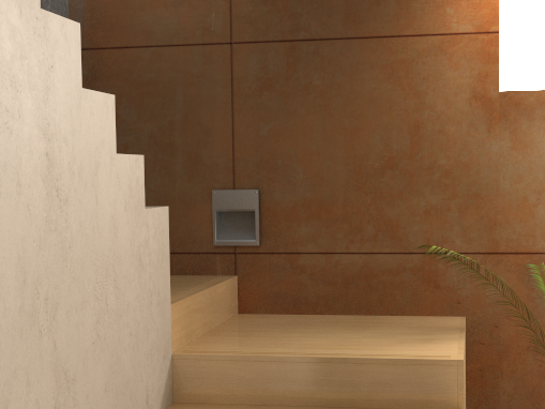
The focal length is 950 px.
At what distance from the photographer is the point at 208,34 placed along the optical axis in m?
4.43

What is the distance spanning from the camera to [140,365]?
124 inches

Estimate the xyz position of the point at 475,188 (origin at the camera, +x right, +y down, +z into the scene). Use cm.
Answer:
(90, -7, 420)

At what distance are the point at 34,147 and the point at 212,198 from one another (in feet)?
6.73

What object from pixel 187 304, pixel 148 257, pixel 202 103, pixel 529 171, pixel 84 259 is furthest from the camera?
pixel 202 103

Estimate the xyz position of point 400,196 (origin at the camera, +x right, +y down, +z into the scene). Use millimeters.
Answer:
(579, -36, 4270)

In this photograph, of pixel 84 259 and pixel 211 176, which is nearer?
pixel 84 259

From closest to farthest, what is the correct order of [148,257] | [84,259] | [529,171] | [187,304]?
1. [84,259]
2. [148,257]
3. [187,304]
4. [529,171]

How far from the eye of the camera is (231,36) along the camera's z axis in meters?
4.41

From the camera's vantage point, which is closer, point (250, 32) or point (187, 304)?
point (187, 304)

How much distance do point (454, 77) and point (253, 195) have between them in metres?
1.05

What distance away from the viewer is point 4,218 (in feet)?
7.39

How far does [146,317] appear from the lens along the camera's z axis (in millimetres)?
3199

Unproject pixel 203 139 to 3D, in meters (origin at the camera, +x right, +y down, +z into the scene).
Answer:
(-0.32, -0.30, 4.45)

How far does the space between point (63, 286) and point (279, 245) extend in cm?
192

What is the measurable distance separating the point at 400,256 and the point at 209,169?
98 centimetres

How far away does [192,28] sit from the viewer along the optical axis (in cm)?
445

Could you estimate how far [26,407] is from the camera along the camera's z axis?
234 centimetres

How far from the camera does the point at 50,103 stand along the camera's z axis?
8.22 feet

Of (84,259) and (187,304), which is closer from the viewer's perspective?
(84,259)

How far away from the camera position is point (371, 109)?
4284mm

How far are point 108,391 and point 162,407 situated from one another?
52 cm

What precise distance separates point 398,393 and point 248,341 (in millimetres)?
684
